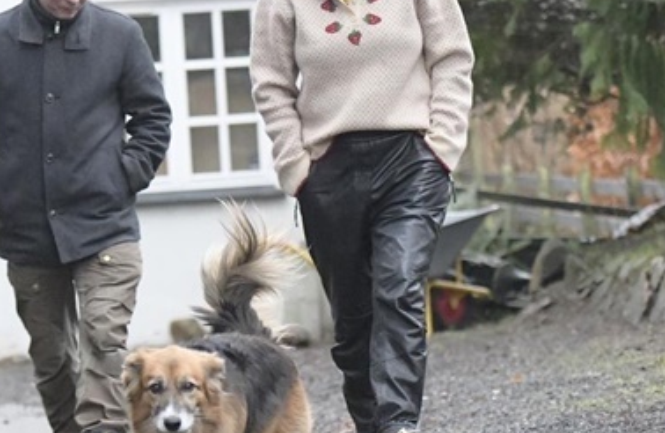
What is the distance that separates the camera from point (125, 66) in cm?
745

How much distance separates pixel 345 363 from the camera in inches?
274

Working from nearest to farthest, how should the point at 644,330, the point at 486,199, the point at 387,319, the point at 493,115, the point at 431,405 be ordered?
the point at 387,319
the point at 431,405
the point at 644,330
the point at 493,115
the point at 486,199

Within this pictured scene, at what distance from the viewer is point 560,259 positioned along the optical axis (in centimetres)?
1560

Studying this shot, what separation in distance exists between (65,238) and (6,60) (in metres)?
0.77

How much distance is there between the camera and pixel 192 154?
51.5 feet

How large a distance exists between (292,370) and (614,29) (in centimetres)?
704

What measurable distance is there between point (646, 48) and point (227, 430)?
811 cm

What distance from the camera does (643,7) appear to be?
12992 mm

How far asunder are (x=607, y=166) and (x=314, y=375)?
24.2ft

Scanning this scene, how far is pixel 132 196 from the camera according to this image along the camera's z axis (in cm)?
741

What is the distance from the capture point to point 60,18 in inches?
290

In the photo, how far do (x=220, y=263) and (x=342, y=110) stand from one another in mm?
691

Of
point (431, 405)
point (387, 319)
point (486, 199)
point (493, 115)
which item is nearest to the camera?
point (387, 319)

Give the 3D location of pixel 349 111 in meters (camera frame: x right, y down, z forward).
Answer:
(0.06, -0.37, 6.50)

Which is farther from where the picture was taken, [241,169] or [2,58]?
[241,169]

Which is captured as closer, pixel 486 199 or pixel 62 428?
pixel 62 428

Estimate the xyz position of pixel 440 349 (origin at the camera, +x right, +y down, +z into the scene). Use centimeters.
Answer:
(76, 94, 1319)

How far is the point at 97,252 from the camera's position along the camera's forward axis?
726 centimetres

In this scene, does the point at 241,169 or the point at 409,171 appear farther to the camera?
the point at 241,169

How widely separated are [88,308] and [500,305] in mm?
8887

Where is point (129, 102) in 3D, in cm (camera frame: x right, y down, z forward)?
(-83, -46, 752)

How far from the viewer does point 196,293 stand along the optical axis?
50.7 feet
